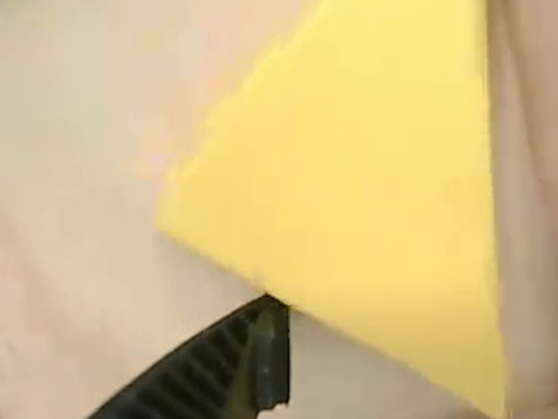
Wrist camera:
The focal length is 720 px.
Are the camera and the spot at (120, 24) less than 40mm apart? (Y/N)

N

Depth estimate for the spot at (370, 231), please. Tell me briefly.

119mm.

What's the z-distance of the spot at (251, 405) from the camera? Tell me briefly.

109mm from the camera.

